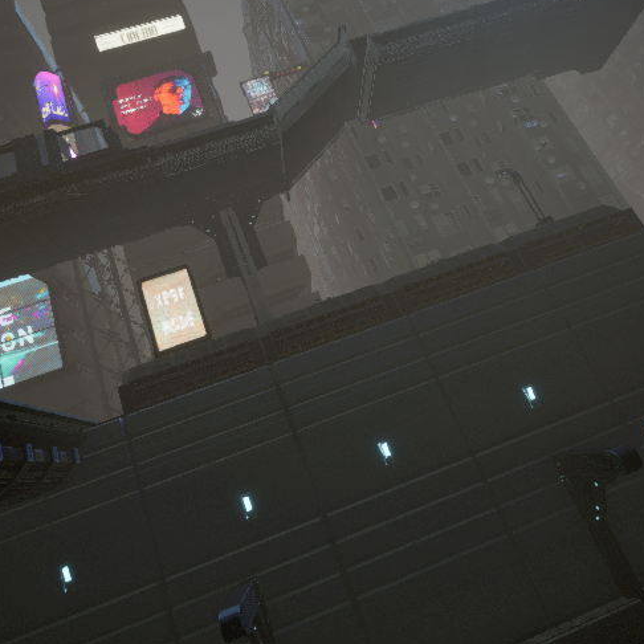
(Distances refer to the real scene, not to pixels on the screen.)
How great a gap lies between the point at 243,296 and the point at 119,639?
20308 millimetres

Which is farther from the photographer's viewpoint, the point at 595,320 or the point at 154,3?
the point at 154,3

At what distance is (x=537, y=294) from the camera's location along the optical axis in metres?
18.0

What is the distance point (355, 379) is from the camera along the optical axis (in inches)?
658

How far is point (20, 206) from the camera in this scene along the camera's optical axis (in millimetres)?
19968

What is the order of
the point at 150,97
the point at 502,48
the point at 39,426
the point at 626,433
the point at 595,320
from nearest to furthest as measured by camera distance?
1. the point at 39,426
2. the point at 626,433
3. the point at 595,320
4. the point at 502,48
5. the point at 150,97

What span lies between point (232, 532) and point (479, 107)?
36.2 m

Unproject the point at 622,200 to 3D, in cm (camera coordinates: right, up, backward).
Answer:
(2250, 900, -3291)

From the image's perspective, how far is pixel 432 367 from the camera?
56.2 feet

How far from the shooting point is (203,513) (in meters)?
15.0

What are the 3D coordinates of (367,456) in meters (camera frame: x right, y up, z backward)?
(1.71, -5.12, -15.86)

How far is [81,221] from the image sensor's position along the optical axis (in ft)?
71.6

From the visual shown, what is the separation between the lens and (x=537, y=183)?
3289 cm

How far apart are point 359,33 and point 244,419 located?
3692 cm

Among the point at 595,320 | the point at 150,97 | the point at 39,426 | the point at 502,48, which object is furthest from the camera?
the point at 150,97

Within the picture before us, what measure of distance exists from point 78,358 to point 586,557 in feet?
99.3

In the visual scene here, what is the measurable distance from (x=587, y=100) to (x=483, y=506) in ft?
248

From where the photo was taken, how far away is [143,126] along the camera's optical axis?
105 feet

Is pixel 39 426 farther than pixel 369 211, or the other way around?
pixel 369 211

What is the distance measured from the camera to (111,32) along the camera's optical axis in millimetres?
36652

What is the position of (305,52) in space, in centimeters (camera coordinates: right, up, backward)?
(-142, 2208, -3594)

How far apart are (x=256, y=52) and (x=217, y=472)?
55953mm
